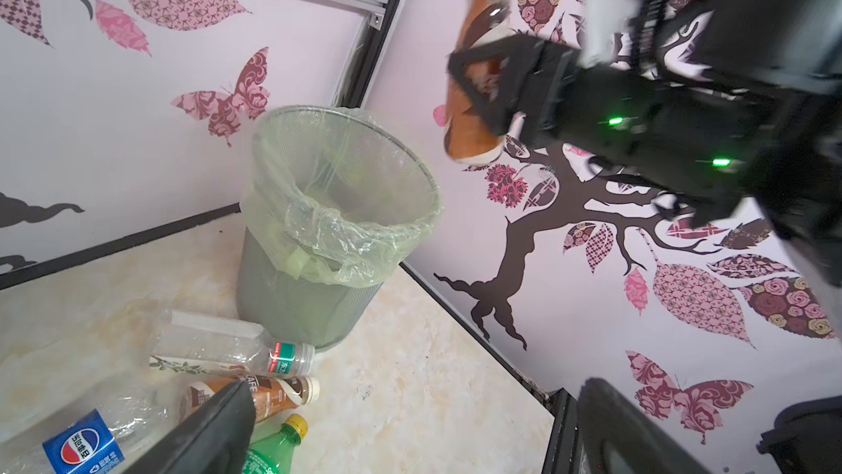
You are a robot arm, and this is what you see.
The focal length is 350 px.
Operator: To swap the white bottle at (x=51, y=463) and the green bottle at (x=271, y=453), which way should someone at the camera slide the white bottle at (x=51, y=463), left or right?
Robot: Right.
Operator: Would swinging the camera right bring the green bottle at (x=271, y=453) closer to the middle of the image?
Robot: No.
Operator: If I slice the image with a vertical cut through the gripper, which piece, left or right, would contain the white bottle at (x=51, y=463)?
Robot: Left.
